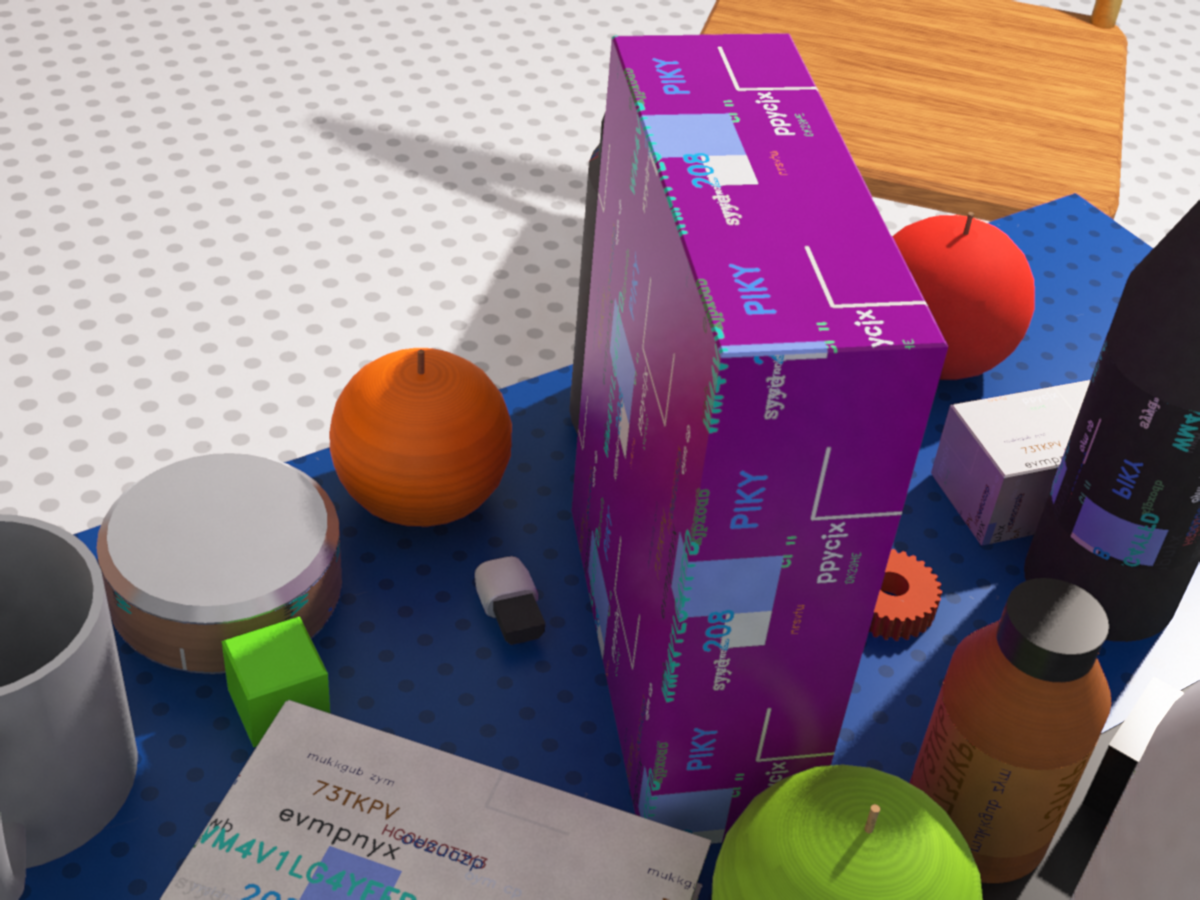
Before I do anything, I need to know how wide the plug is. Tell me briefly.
The plug: about 2 cm.

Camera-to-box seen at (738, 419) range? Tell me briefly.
Maybe 40 cm.

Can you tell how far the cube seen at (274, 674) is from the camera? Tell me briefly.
Depth: 53 cm.

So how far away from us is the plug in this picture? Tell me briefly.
It's 59 cm away.

